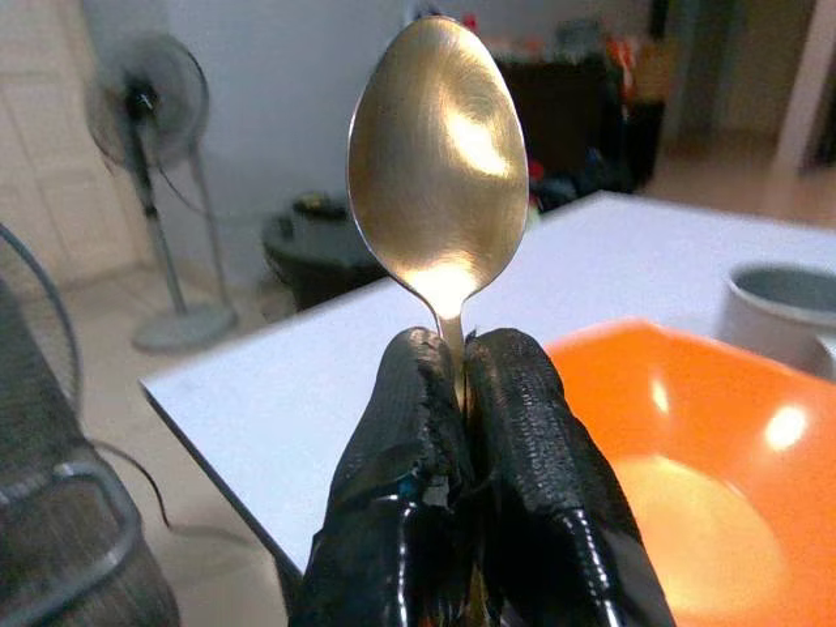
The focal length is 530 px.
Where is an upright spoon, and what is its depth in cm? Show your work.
Position in the image: (440, 144)
Edges: (348, 190), (528, 190)
Size in pixels = 528 - 348 = 180 px
Actual size ≈ 4.1 cm
Distance = focal length · actual size / size in pixels = 530 · 4.1 / 180 = 12.1 cm
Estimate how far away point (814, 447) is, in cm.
24.5
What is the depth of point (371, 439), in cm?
6.6
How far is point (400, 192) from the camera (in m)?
0.111
